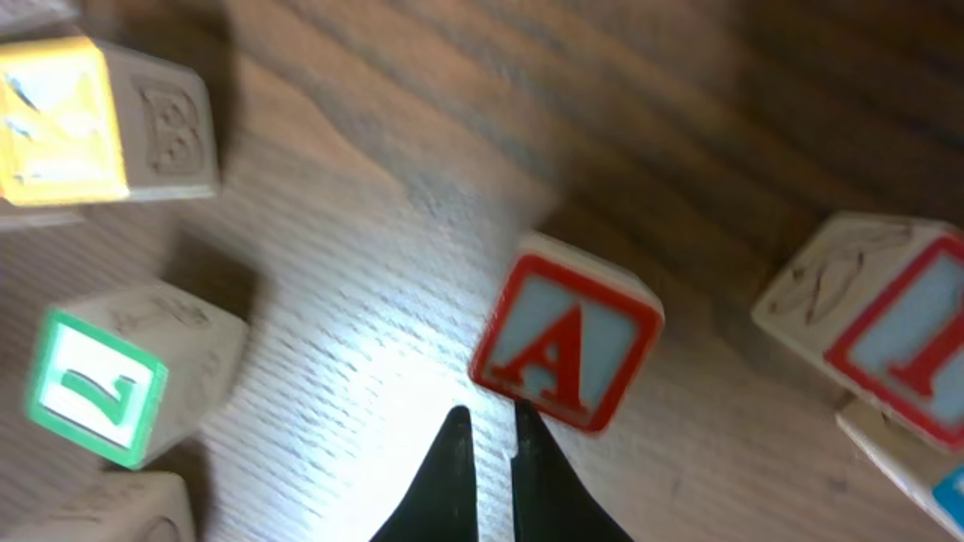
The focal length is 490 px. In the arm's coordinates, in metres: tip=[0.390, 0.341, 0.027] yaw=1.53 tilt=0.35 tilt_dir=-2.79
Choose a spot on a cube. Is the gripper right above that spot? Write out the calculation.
Cube: pixel (106, 127)
Spot straight below the gripper: (494, 390)
Gap right in the image ≈ -0.075 m
Gap up in the image ≈ 0.063 m
Image right, in the arm's axes = (cos(yaw), sin(yaw)) = (cos(1.53), sin(1.53)) = (0.041, 0.999)
Image up, in the arm's axes = (-sin(yaw), cos(yaw)) = (-0.999, 0.041)
Move = gap right * image right + gap up * image up = -0.075 * (0.041, 0.999) + 0.063 * (-0.999, 0.041) = (-0.066, -0.072) m
Target = tip + move = (0.390, 0.341) + (-0.066, -0.072) = (0.324, 0.269) m
Length of the move = sqrt((-0.066)^2 + (-0.072)^2) = 0.098 m
Lined up (within 0.02 m)? 0.098 >= 0.02, so no
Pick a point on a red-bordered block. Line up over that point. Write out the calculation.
Red-bordered block: pixel (561, 339)
Spot straight below the gripper: (494, 390)
Gap right in the image ≈ 0.015 m
Gap up in the image ≈ 0.022 m
Image right, in the arm's axes = (cos(yaw), sin(yaw)) = (cos(1.53), sin(1.53)) = (0.041, 0.999)
Image up, in the arm's axes = (-sin(yaw), cos(yaw)) = (-0.999, 0.041)
Move = gap right * image right + gap up * image up = 0.015 * (0.041, 0.999) + 0.022 * (-0.999, 0.041) = (-0.021, 0.016) m
Target = tip + move = (0.390, 0.341) + (-0.021, 0.016) = (0.369, 0.357) m
Length of the move = sqrt((-0.021)^2 + 0.016^2) = 0.026 m
Already lined up (within 0.02 m)? 0.026 >= 0.02, so no
